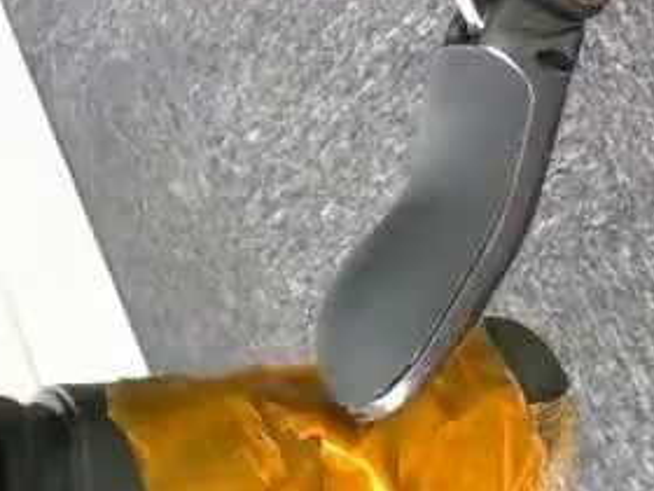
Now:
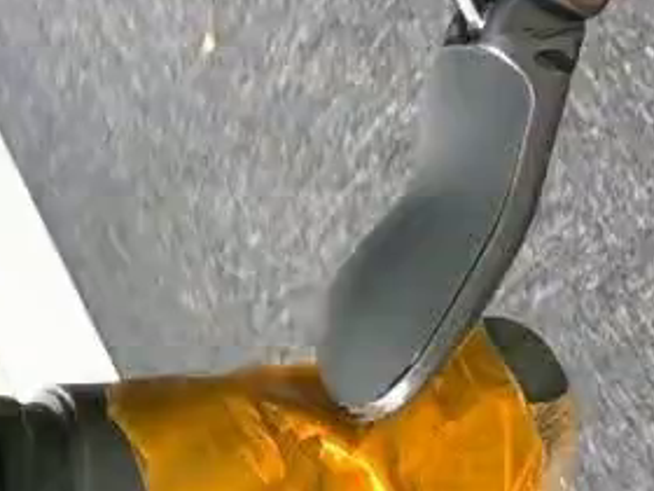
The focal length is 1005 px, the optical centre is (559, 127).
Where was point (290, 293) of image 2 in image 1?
[285, 194]
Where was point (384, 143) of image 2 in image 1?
[397, 54]
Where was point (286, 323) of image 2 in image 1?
[277, 224]
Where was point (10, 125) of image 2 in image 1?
out of view
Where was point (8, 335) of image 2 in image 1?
out of view
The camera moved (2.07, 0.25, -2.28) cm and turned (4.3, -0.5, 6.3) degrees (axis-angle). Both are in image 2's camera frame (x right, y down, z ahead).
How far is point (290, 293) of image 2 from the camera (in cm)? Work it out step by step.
Match in image 1: (285, 194)
Lens distortion: small
Corrected for the turn = (285, 194) rotated by (-4.3, 0.5, -6.3) degrees = (305, 299)
Shift in x = 305 - 290 = 15 px
Pixels from centre = 305 - 559 = -254 px
Depth = (focal length * move right - pixels from centre * move ahead) / shift = (1005 * 2.07 - (-254) * (-2.28)) / 15 = (2080.35 - 579.12) / 15 = 1501.23 / 15 = 100.1 cm
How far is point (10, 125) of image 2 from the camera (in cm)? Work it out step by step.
Match in image 1: out of view, so can't triangulate
Estimated depth ≈ 131.7 cm
